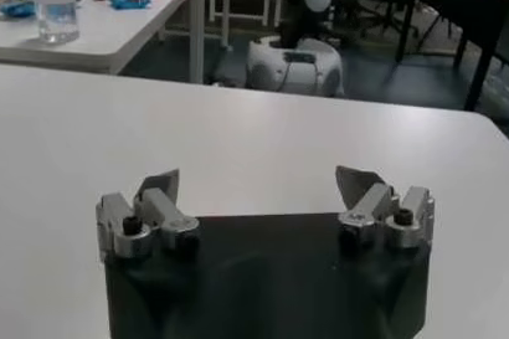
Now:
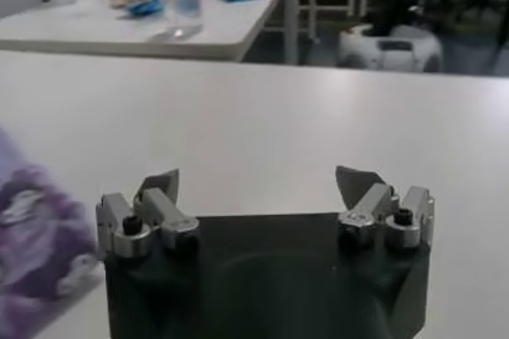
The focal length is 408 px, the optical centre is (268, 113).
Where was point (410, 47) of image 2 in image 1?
[314, 60]
